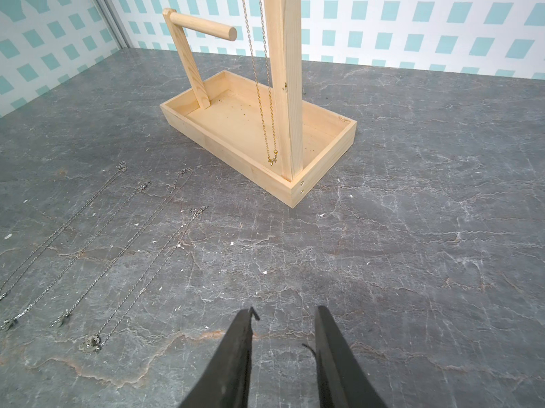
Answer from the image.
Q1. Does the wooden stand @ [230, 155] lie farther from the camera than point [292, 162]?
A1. yes

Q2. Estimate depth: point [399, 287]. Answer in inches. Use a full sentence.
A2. Along the camera's viewing axis, point [399, 287] is 8.8 inches out.

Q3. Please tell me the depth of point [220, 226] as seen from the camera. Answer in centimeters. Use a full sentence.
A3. Point [220, 226] is at a depth of 29.2 centimeters.

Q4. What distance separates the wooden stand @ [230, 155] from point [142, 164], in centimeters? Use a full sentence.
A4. Between the wooden stand @ [230, 155] and point [142, 164], the distance is 15.5 centimeters.

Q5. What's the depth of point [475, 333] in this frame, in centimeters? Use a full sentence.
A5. Point [475, 333] appears at a camera distance of 19.5 centimeters.

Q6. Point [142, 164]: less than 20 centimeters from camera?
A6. no

